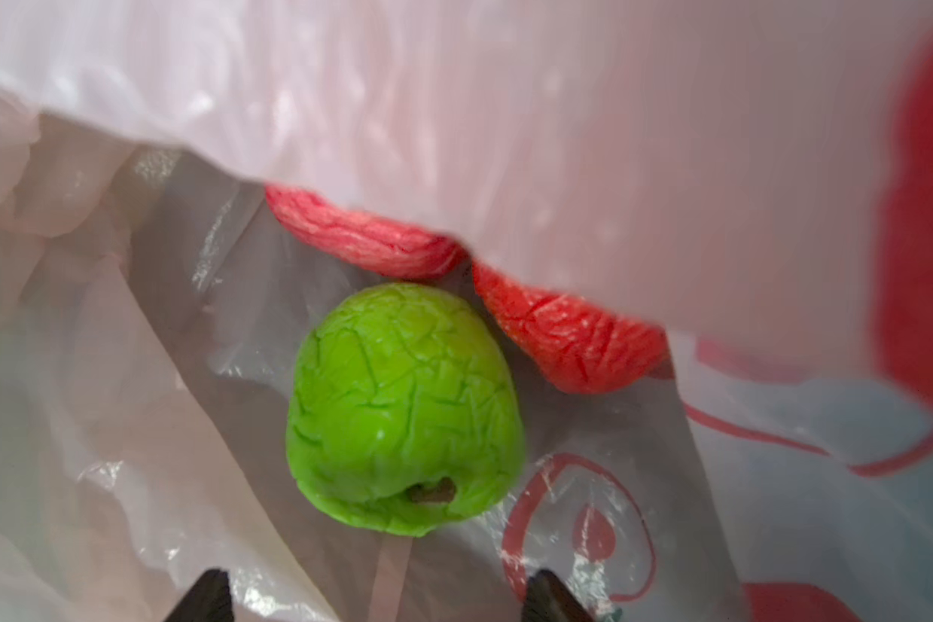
TCP aim correction toward the wrinkled green apple @ (x=405, y=408) ... 0.2 centimeters right and 2.3 centimeters up.
forward gap from fingertips along the gripper's pointing direction to the wrinkled green apple @ (x=405, y=408) ... 2.2 centimeters.
